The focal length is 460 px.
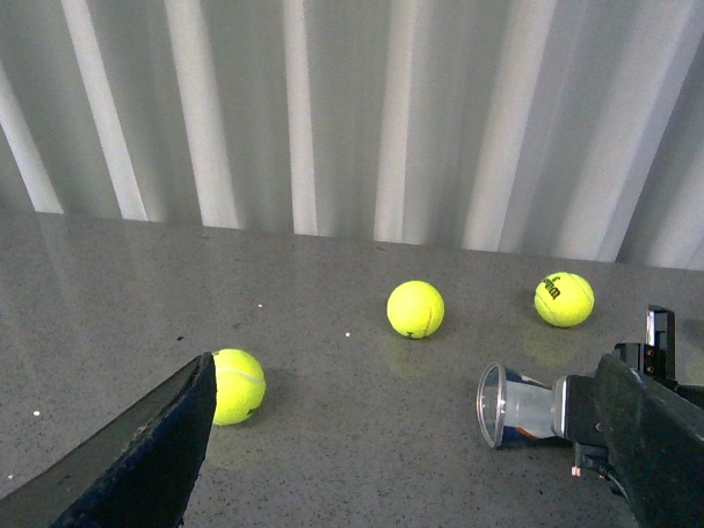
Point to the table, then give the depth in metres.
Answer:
(338, 477), 0.383 metres

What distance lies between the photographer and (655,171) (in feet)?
2.25

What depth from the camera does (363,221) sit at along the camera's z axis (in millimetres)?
772

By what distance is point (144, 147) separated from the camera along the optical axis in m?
0.73

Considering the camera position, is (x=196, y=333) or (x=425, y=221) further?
(x=425, y=221)

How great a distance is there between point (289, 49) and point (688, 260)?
684mm

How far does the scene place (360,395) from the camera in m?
0.47

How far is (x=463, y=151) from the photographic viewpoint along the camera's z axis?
0.70m

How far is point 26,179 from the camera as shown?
0.78 metres

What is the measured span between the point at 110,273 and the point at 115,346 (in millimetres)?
174

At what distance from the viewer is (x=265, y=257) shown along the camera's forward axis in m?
0.71

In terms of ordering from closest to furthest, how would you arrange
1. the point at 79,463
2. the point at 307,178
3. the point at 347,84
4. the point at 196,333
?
the point at 79,463
the point at 196,333
the point at 347,84
the point at 307,178

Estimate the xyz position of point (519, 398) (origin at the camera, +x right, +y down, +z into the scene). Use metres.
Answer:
(0.141, 0.113, 0.383)

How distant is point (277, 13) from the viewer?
617mm

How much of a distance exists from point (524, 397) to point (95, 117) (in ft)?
2.31

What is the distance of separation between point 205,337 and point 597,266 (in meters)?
0.60

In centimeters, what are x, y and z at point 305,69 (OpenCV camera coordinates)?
(-6.2, -26.3, 63.2)

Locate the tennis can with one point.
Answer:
(516, 406)

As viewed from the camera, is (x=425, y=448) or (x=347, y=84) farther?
(x=347, y=84)
